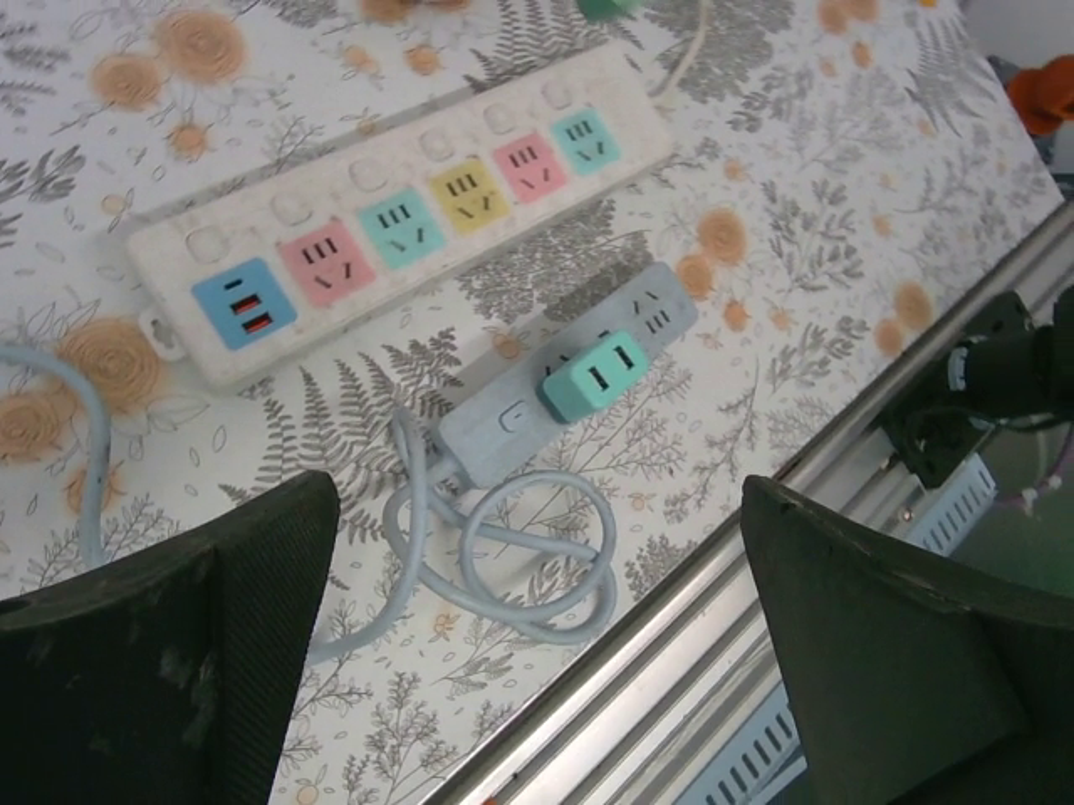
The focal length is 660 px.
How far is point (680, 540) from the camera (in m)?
0.396
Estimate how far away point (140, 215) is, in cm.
31.2
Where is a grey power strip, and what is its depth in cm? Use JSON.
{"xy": [505, 423], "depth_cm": 33.4}
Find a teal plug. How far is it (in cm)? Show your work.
Pixel: (594, 378)
Endpoints: (551, 411), (639, 347)
Size in pixels = sqrt((639 - 551)^2 + (411 - 347)^2) = 109 px
True size: about 5.5 cm
Depth = focal length * true size / size in pixels = 660 * 5.5 / 109 = 33.3 cm
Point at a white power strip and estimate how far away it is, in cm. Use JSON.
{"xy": [255, 275], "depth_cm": 29.9}
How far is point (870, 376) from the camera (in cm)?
47.7
